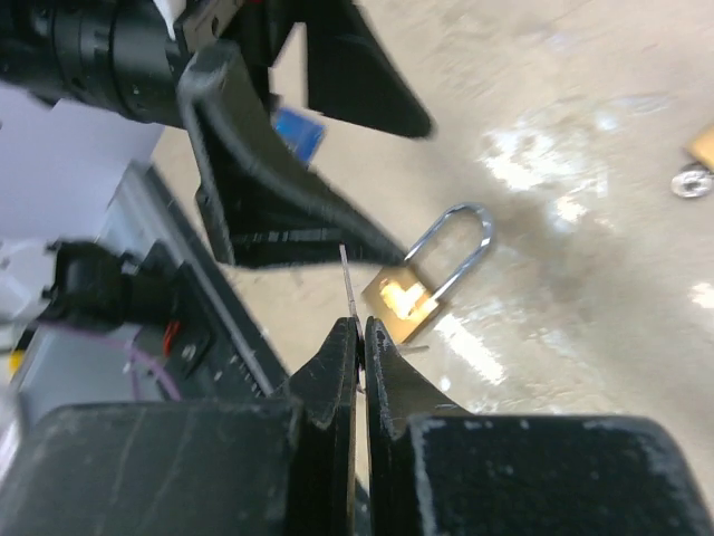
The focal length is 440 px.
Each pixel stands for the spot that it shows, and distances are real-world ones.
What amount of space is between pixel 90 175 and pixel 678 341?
0.763 m

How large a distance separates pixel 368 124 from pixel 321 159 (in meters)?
0.185

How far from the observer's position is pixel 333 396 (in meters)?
0.081

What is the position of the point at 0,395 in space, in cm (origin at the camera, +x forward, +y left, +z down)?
(77.4, 65.2, 21.6)

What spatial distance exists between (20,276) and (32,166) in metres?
0.327

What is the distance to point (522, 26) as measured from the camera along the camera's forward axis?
1.068 ft

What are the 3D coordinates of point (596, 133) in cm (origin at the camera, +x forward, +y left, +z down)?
(28.0, -14.9, -9.1)

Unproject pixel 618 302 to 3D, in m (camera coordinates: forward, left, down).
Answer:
(0.256, -0.149, 0.016)

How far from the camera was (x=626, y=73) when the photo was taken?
275mm

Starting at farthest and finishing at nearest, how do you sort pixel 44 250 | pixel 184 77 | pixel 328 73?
pixel 44 250
pixel 328 73
pixel 184 77

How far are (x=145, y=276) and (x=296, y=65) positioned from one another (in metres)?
0.296

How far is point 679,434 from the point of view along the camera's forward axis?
0.749ft

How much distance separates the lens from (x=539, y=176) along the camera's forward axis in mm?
298

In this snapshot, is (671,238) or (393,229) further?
(393,229)

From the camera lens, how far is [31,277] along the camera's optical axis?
0.395 meters

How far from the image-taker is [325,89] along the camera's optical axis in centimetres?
24.3

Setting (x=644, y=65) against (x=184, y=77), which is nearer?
(x=184, y=77)

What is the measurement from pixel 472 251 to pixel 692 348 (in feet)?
0.467

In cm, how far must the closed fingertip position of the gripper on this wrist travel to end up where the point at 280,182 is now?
5.8

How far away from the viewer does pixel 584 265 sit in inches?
10.67

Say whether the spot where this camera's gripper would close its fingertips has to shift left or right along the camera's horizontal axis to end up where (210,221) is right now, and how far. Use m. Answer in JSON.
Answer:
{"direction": "left", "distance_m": 0.060}

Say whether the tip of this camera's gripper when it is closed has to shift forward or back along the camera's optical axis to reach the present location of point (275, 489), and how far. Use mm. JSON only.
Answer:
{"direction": "back", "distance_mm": 117}

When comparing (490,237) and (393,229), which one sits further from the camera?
(393,229)

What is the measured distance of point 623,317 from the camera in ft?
0.831

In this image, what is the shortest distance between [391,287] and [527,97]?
0.557 feet

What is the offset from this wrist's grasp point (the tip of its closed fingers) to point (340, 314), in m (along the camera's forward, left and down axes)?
(0.234, 0.020, 0.016)

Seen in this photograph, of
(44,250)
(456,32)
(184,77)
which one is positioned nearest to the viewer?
(184,77)
